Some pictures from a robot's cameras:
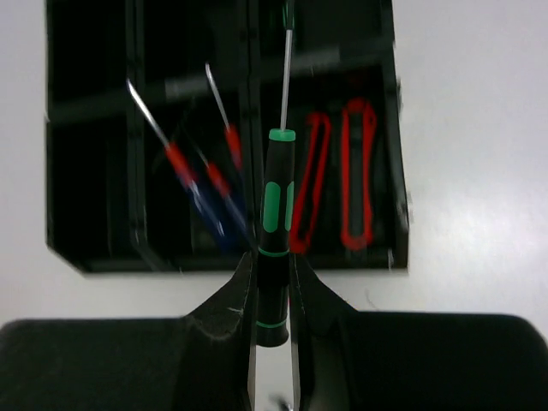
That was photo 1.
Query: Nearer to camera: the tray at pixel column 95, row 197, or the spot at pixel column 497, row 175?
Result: The spot at pixel column 497, row 175
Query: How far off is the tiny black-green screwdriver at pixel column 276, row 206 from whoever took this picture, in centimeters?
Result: 13.0 centimetres
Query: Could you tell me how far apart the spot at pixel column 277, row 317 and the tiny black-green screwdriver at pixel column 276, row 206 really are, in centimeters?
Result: 4.5 centimetres
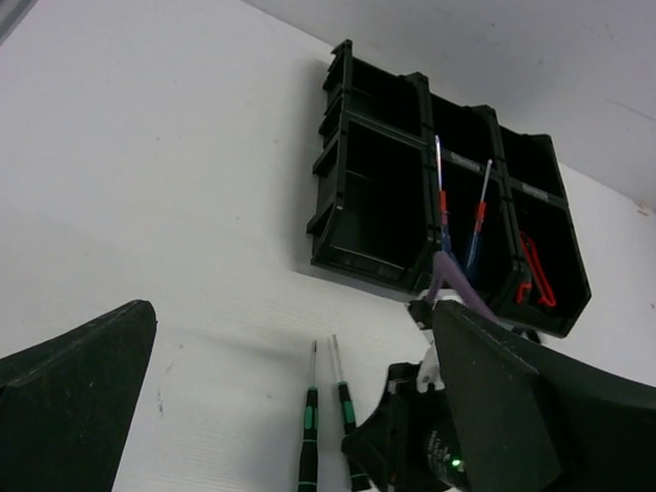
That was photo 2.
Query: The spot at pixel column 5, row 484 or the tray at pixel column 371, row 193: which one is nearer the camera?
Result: The spot at pixel column 5, row 484
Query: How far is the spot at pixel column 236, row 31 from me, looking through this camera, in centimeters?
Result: 64.2 centimetres
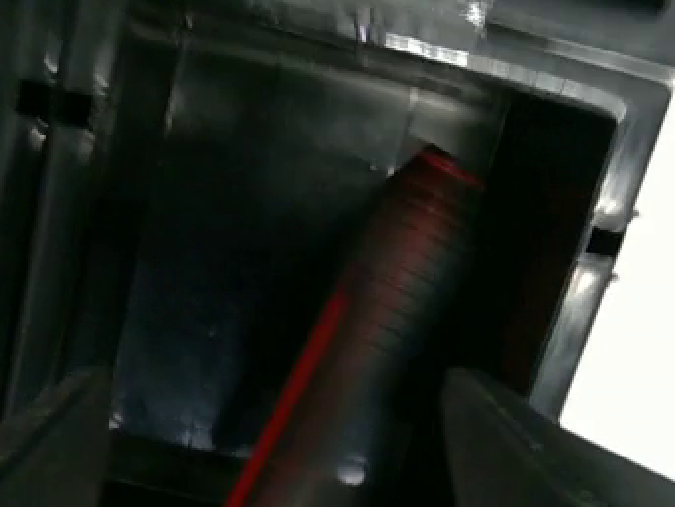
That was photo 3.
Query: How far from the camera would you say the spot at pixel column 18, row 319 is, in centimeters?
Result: 15.9 centimetres
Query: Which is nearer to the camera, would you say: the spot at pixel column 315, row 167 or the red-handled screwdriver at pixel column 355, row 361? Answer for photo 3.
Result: The red-handled screwdriver at pixel column 355, row 361
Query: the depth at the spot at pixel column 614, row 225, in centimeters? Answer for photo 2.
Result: 85.2 centimetres
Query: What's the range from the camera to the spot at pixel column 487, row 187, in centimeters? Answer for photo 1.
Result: 29.8 centimetres
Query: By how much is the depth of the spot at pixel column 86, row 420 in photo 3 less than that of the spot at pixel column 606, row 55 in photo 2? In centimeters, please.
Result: 58.0 centimetres
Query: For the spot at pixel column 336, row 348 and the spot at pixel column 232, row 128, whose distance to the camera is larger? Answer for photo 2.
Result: The spot at pixel column 232, row 128
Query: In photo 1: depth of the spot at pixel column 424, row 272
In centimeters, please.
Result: 31.0 centimetres
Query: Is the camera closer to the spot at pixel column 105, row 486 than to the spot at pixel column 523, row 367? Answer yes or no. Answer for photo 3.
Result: No
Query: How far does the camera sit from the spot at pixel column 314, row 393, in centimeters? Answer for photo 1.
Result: 6.3 centimetres
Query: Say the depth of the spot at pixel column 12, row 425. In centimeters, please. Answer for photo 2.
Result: 7.7 centimetres
